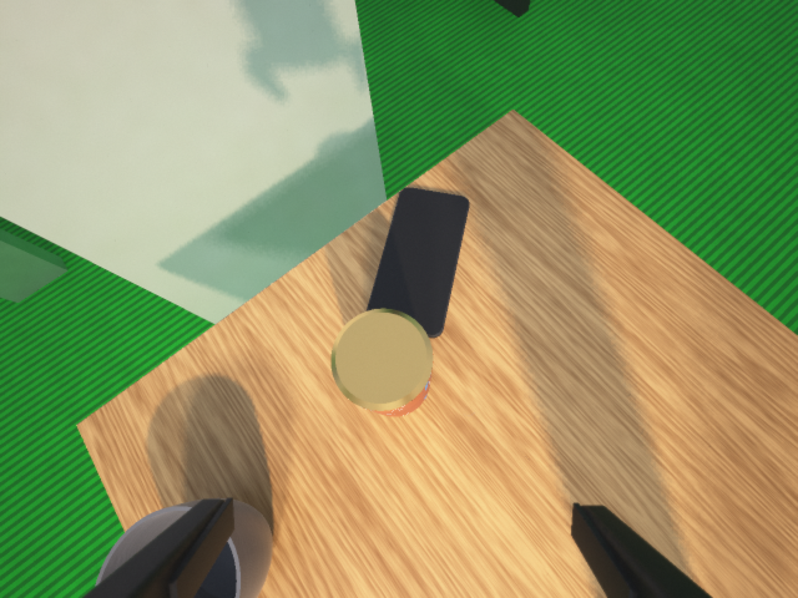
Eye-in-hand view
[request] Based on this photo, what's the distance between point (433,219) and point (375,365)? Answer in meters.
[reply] 0.21
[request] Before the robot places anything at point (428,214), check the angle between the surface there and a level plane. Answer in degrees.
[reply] 0
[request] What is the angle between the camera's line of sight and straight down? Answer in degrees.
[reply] 20
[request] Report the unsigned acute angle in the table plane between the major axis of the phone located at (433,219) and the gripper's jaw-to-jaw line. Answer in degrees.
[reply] 77
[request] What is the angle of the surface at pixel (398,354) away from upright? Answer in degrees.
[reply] 90
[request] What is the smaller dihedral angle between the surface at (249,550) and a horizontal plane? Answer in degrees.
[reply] 88
